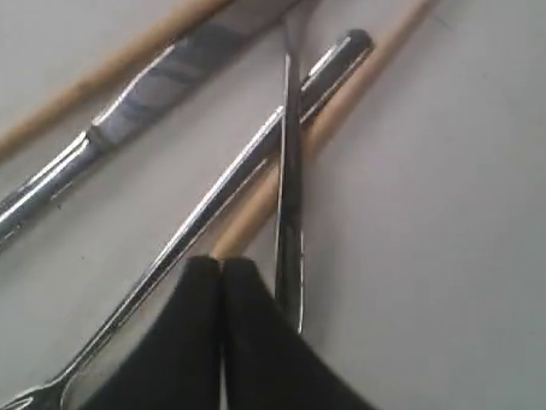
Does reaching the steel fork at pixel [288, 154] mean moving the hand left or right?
right

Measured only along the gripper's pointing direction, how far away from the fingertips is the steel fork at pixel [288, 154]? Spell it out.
eighty-seven millimetres

